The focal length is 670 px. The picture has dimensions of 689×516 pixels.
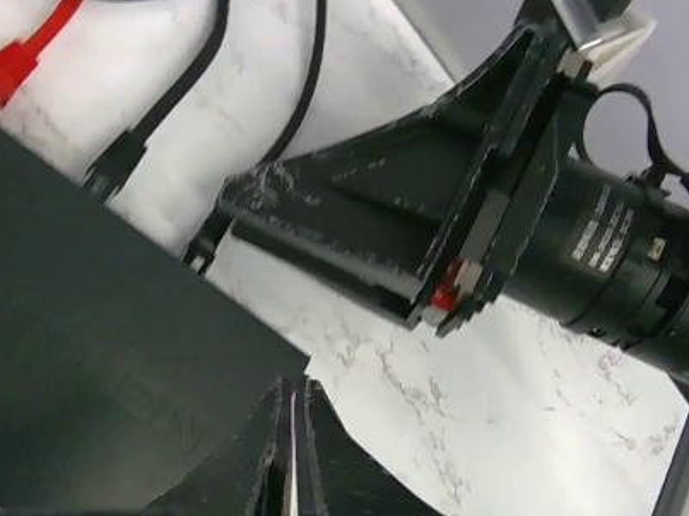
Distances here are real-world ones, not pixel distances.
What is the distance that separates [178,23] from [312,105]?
0.069 metres

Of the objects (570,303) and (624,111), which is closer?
(570,303)

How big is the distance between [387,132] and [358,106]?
0.340ft

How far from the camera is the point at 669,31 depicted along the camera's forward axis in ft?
1.254

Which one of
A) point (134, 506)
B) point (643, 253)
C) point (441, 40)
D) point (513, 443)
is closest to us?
point (134, 506)

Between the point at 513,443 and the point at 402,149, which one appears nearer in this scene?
the point at 402,149

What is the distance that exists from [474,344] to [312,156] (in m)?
0.151

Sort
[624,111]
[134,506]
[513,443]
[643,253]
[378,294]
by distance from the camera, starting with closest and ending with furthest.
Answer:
[134,506]
[643,253]
[378,294]
[513,443]
[624,111]

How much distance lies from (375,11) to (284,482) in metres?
0.314

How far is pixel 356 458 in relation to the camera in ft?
0.323

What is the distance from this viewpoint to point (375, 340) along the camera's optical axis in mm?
307

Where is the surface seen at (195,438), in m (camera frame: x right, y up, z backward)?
(-0.050, -0.061, -0.219)

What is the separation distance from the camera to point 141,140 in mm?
251

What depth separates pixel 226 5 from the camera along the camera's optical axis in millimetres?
300

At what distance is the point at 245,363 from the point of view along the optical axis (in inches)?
9.38

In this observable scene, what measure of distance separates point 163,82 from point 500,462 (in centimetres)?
23.9

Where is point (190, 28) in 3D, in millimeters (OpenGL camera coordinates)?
(-66, 98, -290)

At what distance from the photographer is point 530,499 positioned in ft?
1.118

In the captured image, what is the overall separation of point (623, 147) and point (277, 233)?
27.7 cm

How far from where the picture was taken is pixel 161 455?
0.693 feet

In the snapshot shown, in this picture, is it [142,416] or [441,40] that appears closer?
[142,416]

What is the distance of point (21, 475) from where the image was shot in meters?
0.187

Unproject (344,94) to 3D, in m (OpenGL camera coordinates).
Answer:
(-0.001, 0.079, -0.333)
